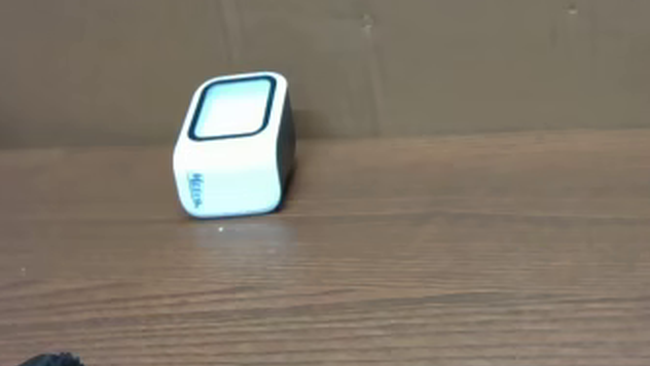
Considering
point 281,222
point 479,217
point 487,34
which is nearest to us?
point 479,217

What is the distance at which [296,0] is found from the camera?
1.992 ft

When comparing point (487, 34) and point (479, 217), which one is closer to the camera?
point (479, 217)

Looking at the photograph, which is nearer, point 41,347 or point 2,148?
point 41,347

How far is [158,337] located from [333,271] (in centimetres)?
12.2

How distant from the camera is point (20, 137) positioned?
0.80 metres

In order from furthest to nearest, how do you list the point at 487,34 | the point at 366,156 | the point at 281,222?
the point at 366,156 > the point at 487,34 > the point at 281,222

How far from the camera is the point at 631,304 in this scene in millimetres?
359

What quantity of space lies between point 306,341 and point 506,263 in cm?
14.2

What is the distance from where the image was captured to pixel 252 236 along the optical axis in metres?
0.51

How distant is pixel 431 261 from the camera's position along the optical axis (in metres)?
0.43

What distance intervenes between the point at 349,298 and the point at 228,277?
98 mm

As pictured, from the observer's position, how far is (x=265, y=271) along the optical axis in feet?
1.52

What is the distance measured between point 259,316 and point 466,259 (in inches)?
5.63

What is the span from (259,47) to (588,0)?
1.043 ft

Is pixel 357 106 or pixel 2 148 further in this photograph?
pixel 2 148

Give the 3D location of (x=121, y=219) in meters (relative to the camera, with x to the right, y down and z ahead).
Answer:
(-0.178, 0.031, 0.581)

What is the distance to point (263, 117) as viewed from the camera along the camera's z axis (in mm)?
544

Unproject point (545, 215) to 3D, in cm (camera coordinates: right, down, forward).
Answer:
(16.6, 2.4, 46.0)

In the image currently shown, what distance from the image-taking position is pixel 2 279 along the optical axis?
52.3 centimetres

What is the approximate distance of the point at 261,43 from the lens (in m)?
0.64

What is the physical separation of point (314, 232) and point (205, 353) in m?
0.14

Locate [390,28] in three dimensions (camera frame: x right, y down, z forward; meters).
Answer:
(0.063, -0.147, 0.590)
